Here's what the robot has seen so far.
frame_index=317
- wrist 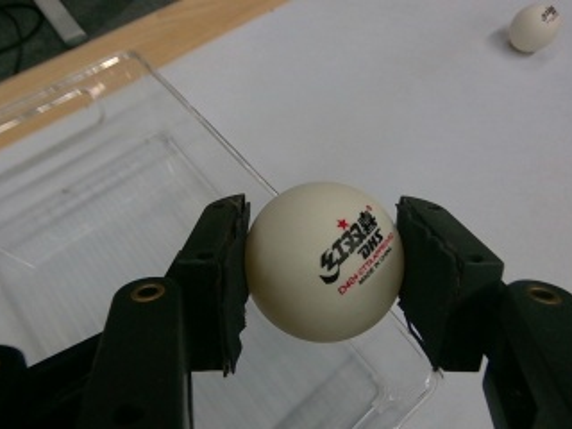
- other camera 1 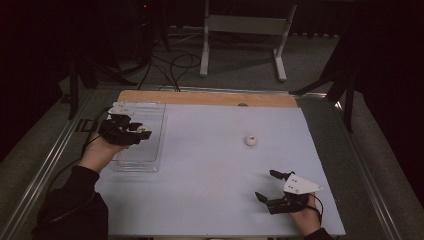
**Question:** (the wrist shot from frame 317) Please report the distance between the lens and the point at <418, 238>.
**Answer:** around 9 centimeters

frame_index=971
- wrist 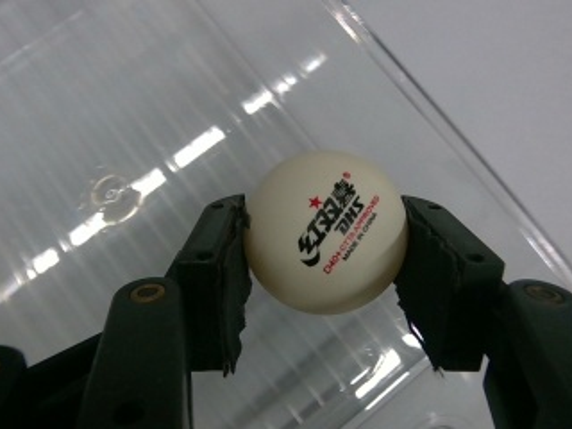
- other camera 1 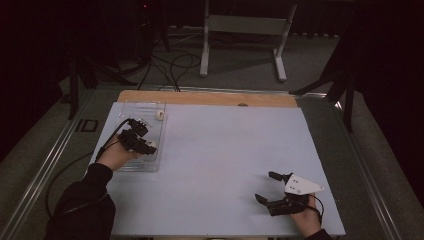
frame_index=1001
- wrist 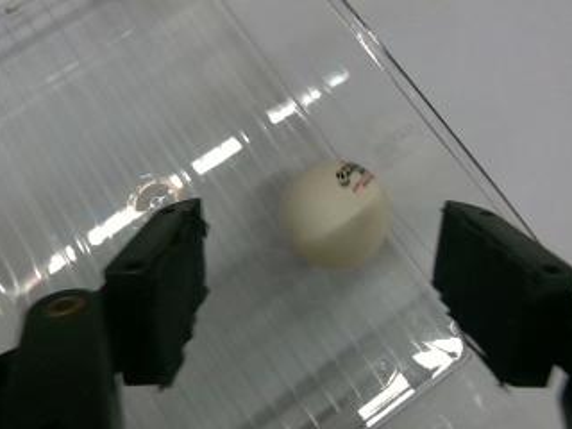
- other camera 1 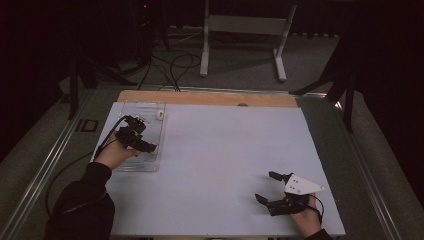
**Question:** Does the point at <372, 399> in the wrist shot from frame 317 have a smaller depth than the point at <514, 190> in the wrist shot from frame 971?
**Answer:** no

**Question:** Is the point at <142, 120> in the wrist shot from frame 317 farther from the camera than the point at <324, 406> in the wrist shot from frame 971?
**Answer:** yes

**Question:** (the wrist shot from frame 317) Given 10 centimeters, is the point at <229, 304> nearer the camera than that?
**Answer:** yes

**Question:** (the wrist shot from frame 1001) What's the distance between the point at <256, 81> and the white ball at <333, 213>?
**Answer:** around 8 centimeters

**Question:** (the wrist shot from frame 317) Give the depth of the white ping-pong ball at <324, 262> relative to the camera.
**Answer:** around 8 centimeters

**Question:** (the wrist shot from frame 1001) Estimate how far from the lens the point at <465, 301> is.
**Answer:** around 9 centimeters

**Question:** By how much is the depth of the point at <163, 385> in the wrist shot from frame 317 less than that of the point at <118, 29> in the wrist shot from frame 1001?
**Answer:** 13 centimeters

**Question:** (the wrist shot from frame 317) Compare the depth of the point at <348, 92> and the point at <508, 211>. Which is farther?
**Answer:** the point at <348, 92>

